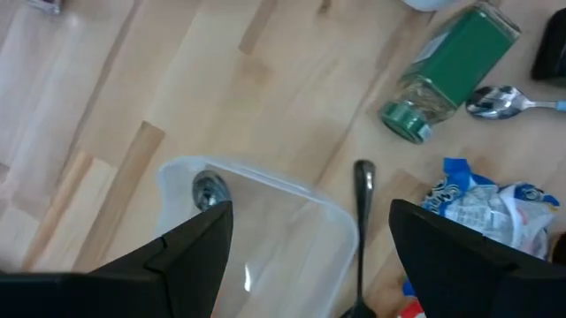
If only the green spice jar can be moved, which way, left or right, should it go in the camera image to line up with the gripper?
left
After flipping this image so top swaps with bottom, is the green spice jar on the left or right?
right
